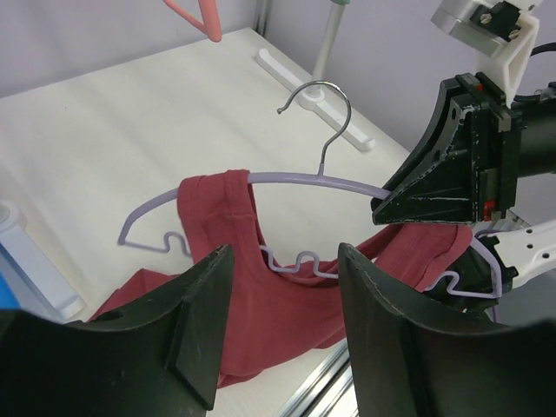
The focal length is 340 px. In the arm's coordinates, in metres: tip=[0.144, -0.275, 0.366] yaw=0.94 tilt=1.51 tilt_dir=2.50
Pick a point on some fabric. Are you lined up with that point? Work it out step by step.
Fabric: pixel (284, 314)
Going straight down, the gripper lands at: (224, 387)
Gap right in the picture ≈ 0.048 m
Gap up in the picture ≈ 0.054 m
Picture right, in the arm's axes = (cos(yaw), sin(yaw)) = (cos(0.94), sin(0.94)) = (0.590, 0.808)
Picture up, in the arm's axes = (-sin(yaw), cos(yaw)) = (-0.808, 0.590)
Move = gap right × picture right + gap up × picture up = 0.048 × (0.590, 0.808) + 0.054 × (-0.808, 0.590) = (-0.015, 0.071) m
New position = tip + move = (0.144, -0.275) + (-0.015, 0.071) = (0.129, -0.204) m
Distance to move = √((-0.015)² + 0.071²) = 0.073 m
Lined up (within 0.02 m)? 0.073 ≥ 0.02, so no
